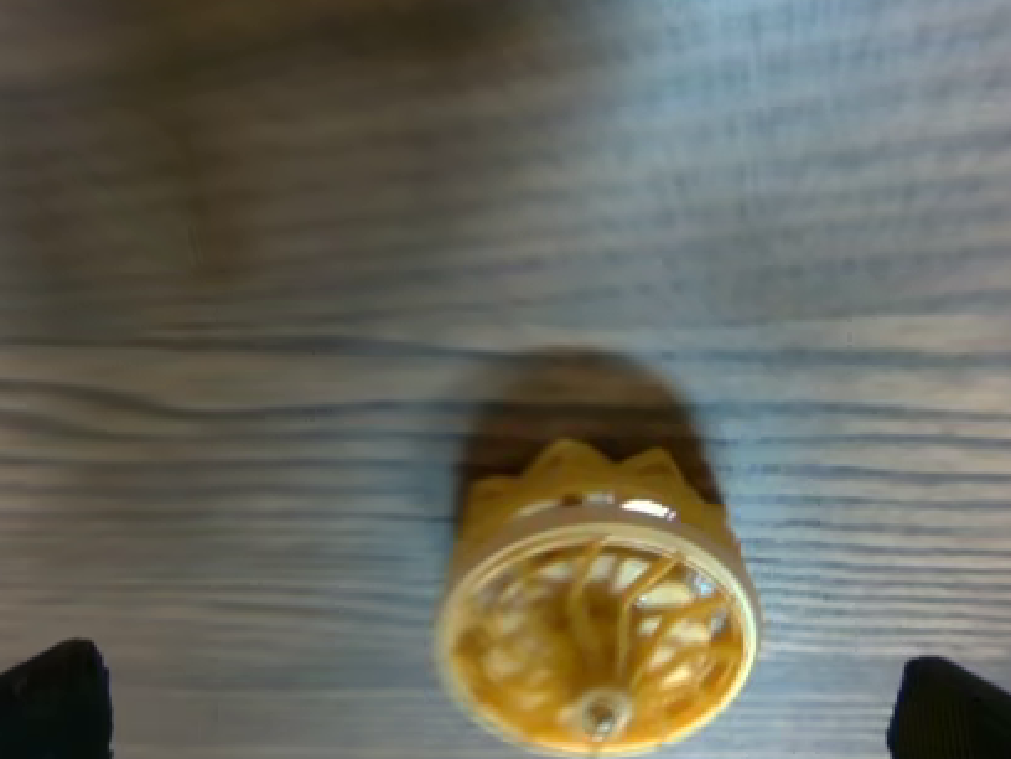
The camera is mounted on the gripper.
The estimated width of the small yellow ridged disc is 4.7 cm.
